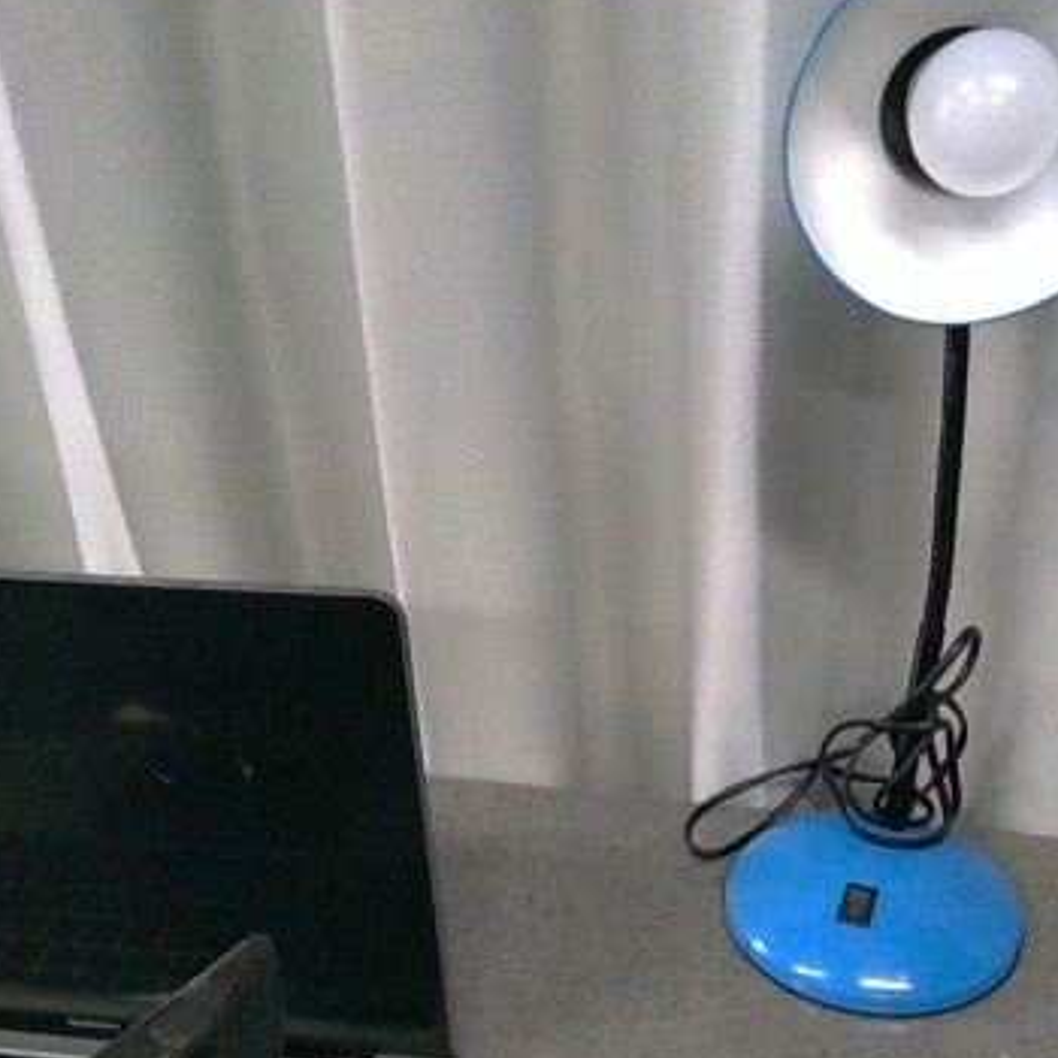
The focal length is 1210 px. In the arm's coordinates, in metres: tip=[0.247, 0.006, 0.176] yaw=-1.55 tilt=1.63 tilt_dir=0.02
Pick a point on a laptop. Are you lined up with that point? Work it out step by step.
Laptop: pixel (152, 799)
Spot straight below the gripper: below the image
Gap right in the image ≈ -0.185 m
Gap up in the image ≈ 0.280 m
Image right, in the arm's axes = (cos(yaw), sin(yaw)) = (cos(-1.55), sin(-1.55)) = (0.021, -1.000)
Image up, in the arm's axes = (-sin(yaw), cos(yaw)) = (1.000, 0.021)
Move = gap right · image right + gap up · image up = -0.185 · (0.021, -1.000) + 0.280 · (1.000, 0.021) = (0.276, 0.191) m
Target = tip + move = (0.247, 0.006) + (0.276, 0.191) = (0.523, 0.197) m
Length of the move = √(0.276² + 0.191²) = 0.336 m
Lined up (within 0.02 m)? 0.336 ≥ 0.02, so no
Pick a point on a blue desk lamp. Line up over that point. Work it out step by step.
Blue desk lamp: pixel (986, 104)
Spot straight below the gripper: below the image
Gap right in the image ≈ 0.095 m
Gap up in the image ≈ 0.326 m
Image right, in the arm's axes = (cos(yaw), sin(yaw)) = (cos(-1.55), sin(-1.55)) = (0.021, -1.000)
Image up, in the arm's axes = (-sin(yaw), cos(yaw)) = (1.000, 0.021)
Move = gap right · image right + gap up · image up = 0.095 · (0.021, -1.000) + 0.326 · (1.000, 0.021) = (0.328, -0.088) m
Target = tip + move = (0.247, 0.006) + (0.328, -0.088) = (0.575, -0.082) m
Length of the move = √(0.328² + (-0.088)²) = 0.340 m
Lined up already (within 0.02 m)? 0.340 ≥ 0.02, so no
